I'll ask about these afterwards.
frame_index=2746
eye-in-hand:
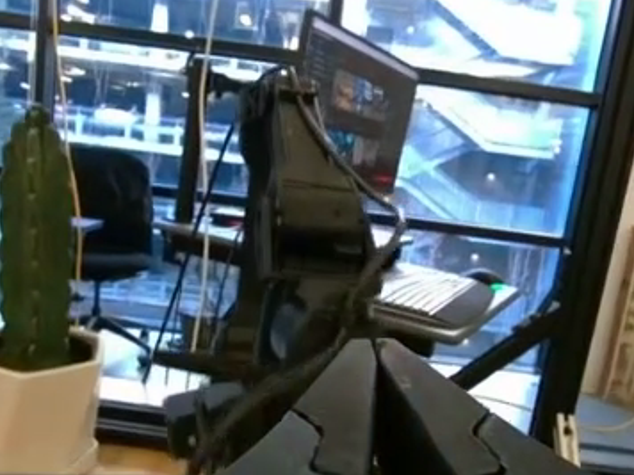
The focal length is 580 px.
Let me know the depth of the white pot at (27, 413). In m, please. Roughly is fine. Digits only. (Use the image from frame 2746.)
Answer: 0.5
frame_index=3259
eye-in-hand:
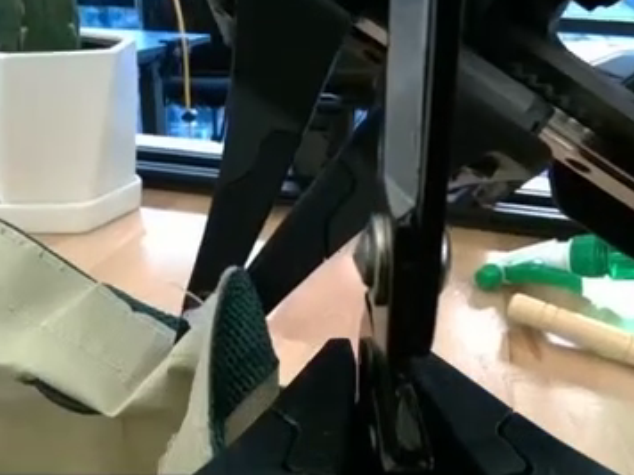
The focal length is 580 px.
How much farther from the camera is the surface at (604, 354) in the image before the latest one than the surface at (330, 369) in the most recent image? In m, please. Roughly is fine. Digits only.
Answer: 3.1
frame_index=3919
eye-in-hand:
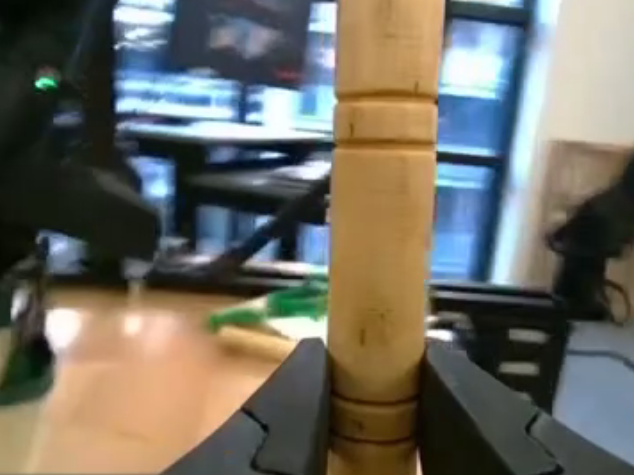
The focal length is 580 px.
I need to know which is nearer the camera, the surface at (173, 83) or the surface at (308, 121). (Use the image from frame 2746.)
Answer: surface at (308, 121)
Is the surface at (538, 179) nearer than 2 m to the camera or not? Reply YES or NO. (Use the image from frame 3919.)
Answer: NO
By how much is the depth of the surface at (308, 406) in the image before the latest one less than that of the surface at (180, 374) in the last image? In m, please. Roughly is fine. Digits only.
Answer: 0.4
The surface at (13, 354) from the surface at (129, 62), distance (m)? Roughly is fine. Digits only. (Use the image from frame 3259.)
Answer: 0.4
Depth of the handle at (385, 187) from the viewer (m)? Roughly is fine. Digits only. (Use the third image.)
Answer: 0.1
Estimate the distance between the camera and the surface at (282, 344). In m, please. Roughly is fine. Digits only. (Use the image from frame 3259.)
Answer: 0.3
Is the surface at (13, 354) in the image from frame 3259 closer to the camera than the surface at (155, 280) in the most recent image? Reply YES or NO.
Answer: YES
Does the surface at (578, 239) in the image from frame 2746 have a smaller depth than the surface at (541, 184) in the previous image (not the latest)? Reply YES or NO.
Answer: NO
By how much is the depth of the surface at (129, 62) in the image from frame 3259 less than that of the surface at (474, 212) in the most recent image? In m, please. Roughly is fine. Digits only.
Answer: 2.7
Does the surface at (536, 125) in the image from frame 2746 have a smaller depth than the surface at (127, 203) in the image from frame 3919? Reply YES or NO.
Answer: NO
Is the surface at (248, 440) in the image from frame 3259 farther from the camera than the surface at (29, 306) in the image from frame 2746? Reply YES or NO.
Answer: NO
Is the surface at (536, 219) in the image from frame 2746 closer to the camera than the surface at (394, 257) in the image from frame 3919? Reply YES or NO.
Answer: NO
